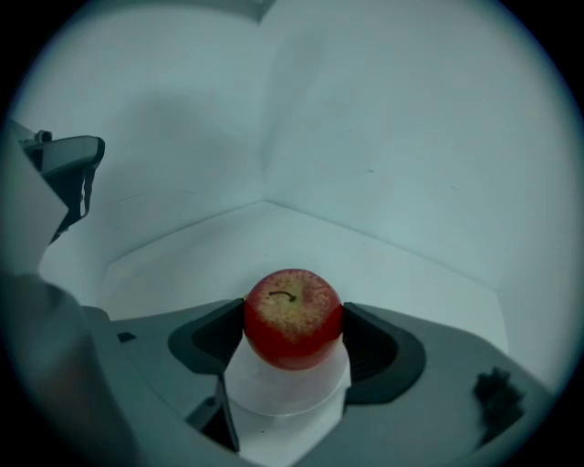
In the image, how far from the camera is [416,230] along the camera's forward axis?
0.237 m

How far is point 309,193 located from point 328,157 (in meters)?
0.119

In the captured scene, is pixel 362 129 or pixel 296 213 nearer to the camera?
pixel 362 129

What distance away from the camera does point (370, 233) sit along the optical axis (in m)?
0.314

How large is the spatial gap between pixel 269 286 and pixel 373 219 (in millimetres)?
306

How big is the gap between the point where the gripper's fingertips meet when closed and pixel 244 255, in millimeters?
193

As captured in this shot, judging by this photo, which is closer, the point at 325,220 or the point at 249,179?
the point at 325,220

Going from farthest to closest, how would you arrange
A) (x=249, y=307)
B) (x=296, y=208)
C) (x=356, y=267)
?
(x=296, y=208)
(x=356, y=267)
(x=249, y=307)

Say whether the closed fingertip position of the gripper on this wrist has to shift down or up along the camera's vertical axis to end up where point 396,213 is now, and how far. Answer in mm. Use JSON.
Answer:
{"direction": "up", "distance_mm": 95}

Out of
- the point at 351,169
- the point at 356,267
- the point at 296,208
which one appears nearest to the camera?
the point at 356,267

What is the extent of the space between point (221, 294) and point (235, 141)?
48.3 cm

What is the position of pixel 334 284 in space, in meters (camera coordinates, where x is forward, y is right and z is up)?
(0.208, 0.066, -0.082)

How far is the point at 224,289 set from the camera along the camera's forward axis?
20.4 cm

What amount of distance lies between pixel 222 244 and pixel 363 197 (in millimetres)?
354

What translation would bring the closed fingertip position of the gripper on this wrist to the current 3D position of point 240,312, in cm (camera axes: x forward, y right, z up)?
(-3.0, -2.6, 0.3)

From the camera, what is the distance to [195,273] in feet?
0.761

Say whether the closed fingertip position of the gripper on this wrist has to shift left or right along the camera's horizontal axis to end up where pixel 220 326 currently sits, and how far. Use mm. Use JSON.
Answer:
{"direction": "left", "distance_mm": 29}

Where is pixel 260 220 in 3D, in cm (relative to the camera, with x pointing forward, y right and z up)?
(41.1, -9.8, 3.9)

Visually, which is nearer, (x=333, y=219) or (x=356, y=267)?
(x=356, y=267)

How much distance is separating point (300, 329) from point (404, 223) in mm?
312

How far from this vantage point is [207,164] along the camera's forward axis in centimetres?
38.4

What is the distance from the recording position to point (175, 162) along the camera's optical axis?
0.313 metres

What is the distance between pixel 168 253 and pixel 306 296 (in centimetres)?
38.9

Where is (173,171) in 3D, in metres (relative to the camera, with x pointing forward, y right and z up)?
(0.319, -0.360, 0.188)

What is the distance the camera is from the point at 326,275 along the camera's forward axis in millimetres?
225

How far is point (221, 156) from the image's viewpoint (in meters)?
0.404

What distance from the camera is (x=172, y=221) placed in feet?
1.186
